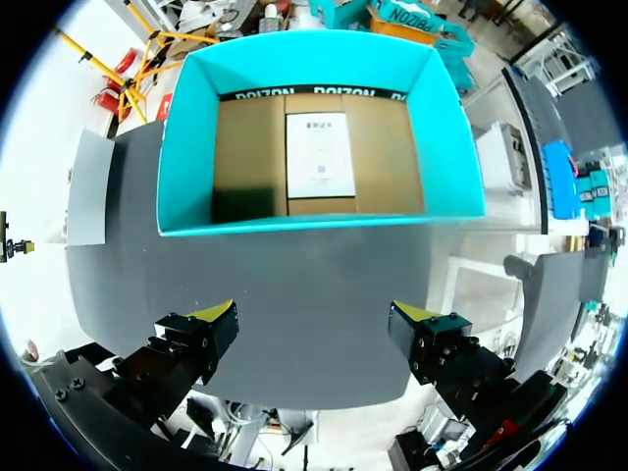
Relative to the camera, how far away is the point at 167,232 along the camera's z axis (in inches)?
7.66

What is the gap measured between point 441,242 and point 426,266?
57mm

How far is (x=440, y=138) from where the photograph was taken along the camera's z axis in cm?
26.2

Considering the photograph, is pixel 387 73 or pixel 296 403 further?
pixel 296 403

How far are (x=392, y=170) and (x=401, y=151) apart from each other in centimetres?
4.5

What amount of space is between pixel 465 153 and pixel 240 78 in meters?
0.38

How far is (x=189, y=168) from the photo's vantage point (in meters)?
0.26

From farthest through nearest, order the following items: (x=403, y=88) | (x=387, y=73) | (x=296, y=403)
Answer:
(x=296, y=403) → (x=403, y=88) → (x=387, y=73)

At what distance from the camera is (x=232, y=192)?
343 millimetres

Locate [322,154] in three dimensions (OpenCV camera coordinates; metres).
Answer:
(0.012, -0.139, 0.345)

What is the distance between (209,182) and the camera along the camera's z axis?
0.32 meters

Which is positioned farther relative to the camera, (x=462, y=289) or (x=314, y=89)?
(x=462, y=289)

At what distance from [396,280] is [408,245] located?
0.218 feet

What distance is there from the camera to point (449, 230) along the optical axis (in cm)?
35.8

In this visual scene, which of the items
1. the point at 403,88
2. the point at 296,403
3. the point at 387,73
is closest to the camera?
the point at 387,73

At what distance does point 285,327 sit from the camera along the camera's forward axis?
0.35 m

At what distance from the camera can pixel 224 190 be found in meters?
0.34

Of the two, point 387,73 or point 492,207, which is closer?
point 387,73

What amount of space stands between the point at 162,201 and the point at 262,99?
278 millimetres

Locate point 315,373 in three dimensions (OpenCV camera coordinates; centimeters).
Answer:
(0.0, 28.5, 35.3)

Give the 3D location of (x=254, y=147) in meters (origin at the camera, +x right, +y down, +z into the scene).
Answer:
(-0.110, -0.156, 0.342)

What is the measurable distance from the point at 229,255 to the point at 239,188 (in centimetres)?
12.0

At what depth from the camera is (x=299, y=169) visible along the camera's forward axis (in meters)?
0.35
